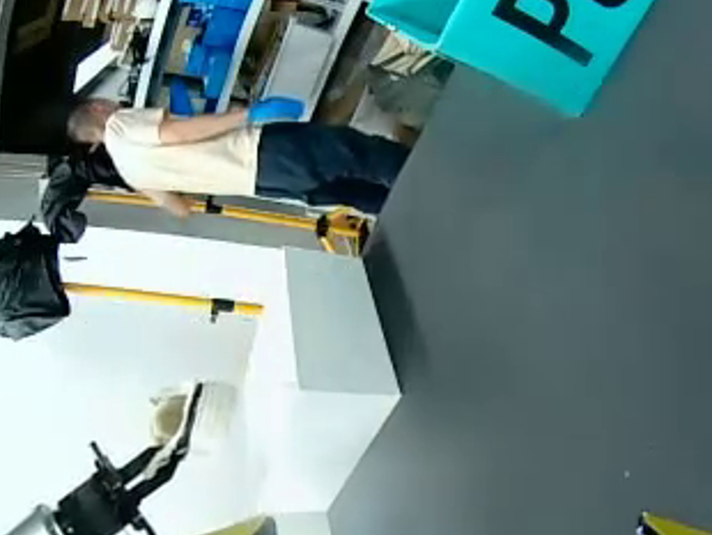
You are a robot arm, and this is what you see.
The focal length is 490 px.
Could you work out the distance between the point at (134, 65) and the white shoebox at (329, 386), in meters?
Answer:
The direct distance between the point at (134, 65) and the white shoebox at (329, 386) works out to 2.216 m.
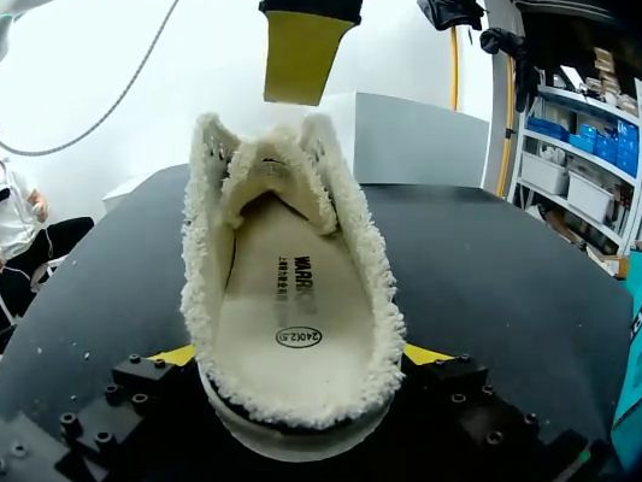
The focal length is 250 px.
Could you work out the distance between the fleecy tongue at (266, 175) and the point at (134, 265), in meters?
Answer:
The direct distance between the fleecy tongue at (266, 175) and the point at (134, 265) works out to 0.139 m.
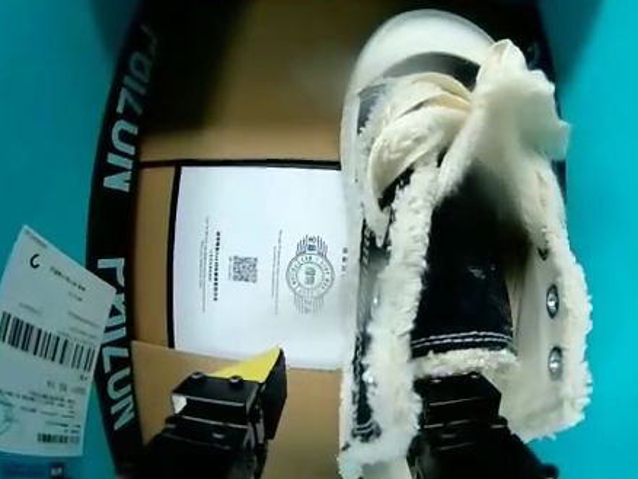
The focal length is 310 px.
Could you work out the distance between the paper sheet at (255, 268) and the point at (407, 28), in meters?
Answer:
The direct distance between the paper sheet at (255, 268) and the point at (407, 28) works out to 0.144 m.
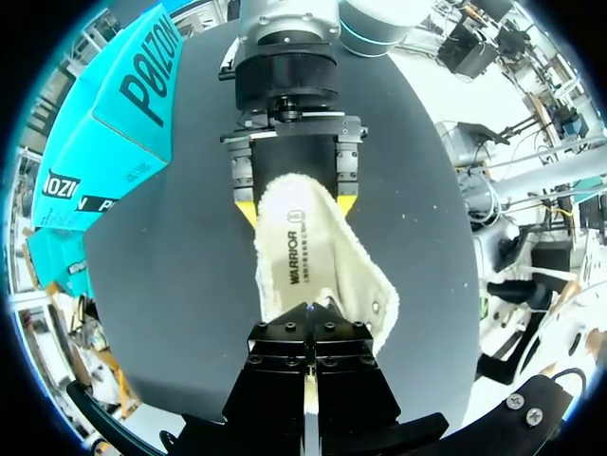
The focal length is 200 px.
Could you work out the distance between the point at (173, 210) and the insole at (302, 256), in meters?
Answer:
The direct distance between the point at (173, 210) and the insole at (302, 256) works out to 0.177 m.
